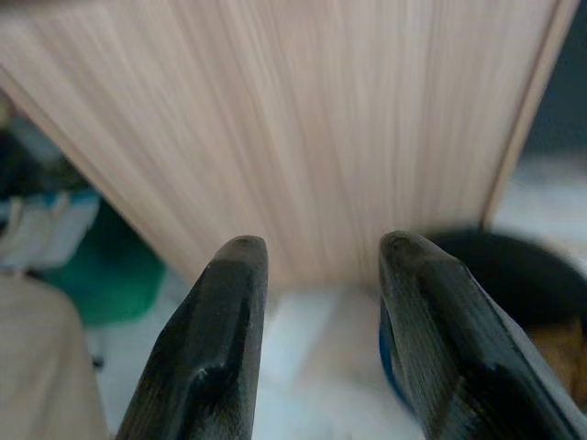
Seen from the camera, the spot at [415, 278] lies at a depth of 7.3 cm.
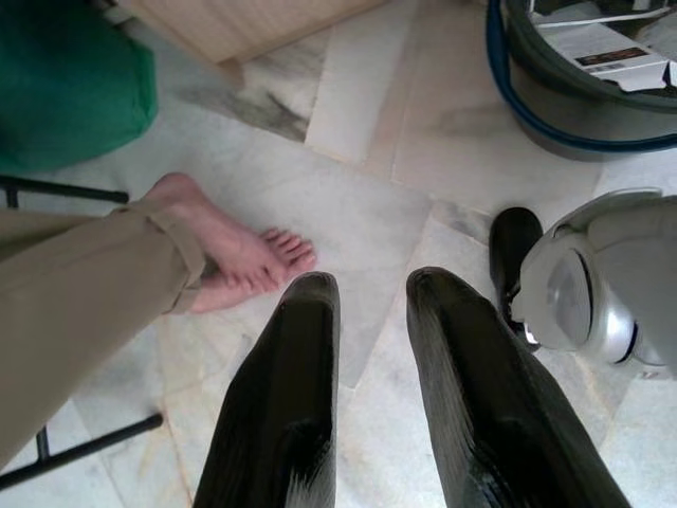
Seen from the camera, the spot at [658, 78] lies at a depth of 34.2 cm.
